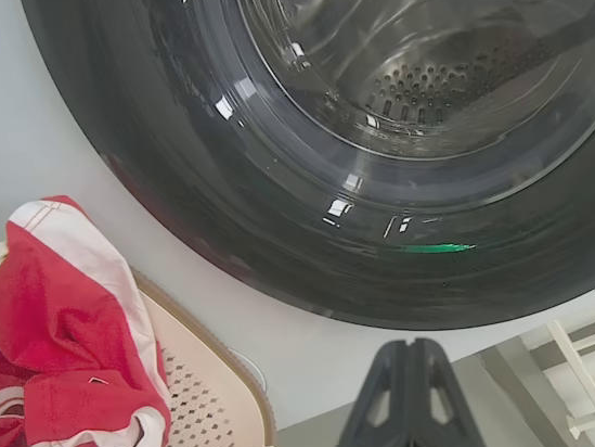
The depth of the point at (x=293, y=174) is 451mm.
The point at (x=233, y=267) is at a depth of 468mm.
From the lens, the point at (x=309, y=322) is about 538mm away.
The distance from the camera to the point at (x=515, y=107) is 403mm.
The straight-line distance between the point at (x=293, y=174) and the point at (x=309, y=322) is 165mm.
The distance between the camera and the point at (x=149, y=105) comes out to 420mm.
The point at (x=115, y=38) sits 402mm from the camera.
